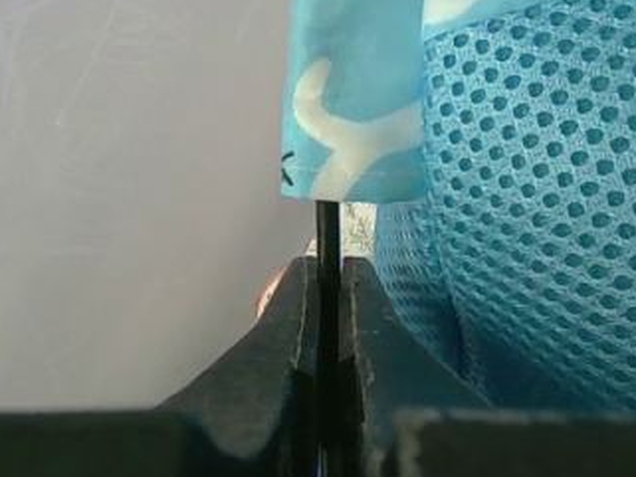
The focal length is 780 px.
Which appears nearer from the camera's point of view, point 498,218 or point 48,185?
point 498,218

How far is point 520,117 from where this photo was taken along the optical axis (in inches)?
4.72

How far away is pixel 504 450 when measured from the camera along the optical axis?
0.109 ft

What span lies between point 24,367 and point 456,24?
1.812ft

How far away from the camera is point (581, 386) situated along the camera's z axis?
0.130m

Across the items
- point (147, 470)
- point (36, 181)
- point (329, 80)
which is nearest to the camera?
point (147, 470)

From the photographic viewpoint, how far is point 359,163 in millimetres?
117

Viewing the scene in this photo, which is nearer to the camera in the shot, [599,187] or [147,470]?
[147,470]

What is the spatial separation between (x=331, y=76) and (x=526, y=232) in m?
0.040

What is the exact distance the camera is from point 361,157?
11.7 centimetres

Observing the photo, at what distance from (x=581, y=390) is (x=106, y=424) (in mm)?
111

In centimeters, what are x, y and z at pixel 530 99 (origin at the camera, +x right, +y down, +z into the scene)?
(3.3, -2.2, 11.9)

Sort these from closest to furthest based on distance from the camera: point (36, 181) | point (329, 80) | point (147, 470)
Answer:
point (147, 470) → point (329, 80) → point (36, 181)

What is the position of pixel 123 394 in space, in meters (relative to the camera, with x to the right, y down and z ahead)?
(-0.160, 0.128, 0.656)

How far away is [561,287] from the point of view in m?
0.125

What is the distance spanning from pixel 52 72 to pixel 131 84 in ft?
0.193

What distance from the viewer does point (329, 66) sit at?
113mm

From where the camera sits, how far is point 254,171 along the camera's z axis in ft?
2.159

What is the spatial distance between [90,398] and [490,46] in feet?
1.913

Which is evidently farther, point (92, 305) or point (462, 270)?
point (92, 305)

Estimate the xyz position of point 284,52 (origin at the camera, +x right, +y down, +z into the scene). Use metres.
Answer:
(-0.028, -0.155, 0.638)

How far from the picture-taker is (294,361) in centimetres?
9.5

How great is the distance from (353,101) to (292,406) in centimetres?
5.1
